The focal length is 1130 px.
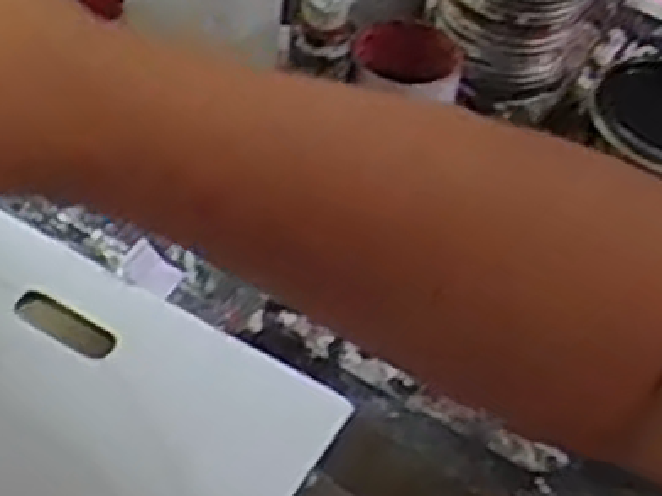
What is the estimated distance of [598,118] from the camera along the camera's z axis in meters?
0.797

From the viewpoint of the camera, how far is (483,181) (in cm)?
34.2

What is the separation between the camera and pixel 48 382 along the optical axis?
2.210 ft

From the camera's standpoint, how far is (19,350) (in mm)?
672

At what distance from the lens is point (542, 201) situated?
34.7 cm

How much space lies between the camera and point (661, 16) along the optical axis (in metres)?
0.980

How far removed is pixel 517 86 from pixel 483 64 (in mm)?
34

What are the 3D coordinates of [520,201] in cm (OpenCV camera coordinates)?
(5.7, -1.4, 34.7)

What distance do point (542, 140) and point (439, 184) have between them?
38 millimetres

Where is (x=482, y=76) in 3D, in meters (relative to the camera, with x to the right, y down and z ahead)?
(0.113, -0.129, 0.856)

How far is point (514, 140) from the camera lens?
34.5 cm

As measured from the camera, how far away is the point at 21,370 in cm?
66.9

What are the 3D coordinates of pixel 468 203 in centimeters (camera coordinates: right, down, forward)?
(4.1, -1.4, 34.6)

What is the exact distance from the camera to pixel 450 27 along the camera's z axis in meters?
0.841
